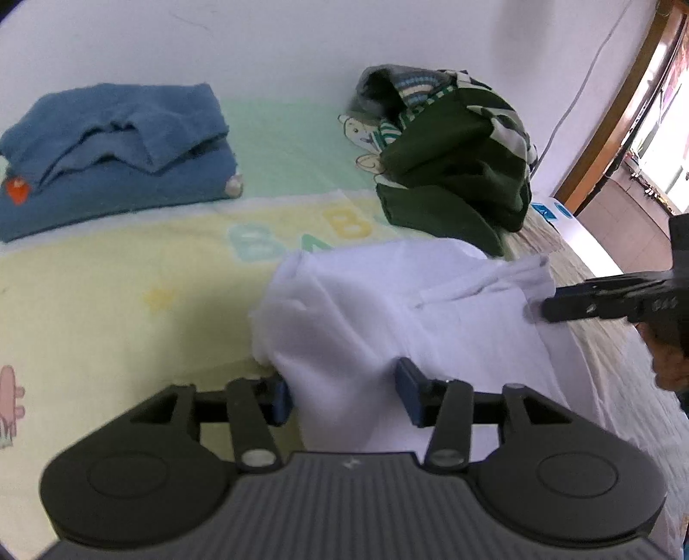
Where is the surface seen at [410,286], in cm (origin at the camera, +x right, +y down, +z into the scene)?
(3.6, 0.0, 20.5)

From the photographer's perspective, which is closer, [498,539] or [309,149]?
[498,539]

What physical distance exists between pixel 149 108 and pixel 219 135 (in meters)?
0.073

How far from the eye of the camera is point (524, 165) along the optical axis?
0.341 m

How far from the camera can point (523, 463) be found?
53 mm

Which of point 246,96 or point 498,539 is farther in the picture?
point 246,96

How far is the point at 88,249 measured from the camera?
0.167 meters

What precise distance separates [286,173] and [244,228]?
3.88 inches

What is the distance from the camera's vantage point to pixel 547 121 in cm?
77.1

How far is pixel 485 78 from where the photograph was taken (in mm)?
547

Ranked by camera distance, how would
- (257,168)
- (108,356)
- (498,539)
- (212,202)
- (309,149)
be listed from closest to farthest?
1. (498,539)
2. (108,356)
3. (212,202)
4. (257,168)
5. (309,149)

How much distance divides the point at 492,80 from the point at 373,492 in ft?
2.534

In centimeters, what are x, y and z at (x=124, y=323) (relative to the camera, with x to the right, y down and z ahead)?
(-13.1, 2.1, 14.8)

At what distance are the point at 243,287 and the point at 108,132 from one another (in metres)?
0.176

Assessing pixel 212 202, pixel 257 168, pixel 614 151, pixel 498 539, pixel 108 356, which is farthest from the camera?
pixel 614 151

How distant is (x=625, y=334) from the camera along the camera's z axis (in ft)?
1.095

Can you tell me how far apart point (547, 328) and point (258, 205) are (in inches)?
10.23

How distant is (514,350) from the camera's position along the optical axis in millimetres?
202

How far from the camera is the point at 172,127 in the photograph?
0.195m

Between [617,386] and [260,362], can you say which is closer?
[260,362]

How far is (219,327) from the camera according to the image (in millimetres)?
172

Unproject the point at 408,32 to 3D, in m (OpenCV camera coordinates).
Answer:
(0.089, -0.417, 0.401)

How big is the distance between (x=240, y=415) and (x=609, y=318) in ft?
0.789
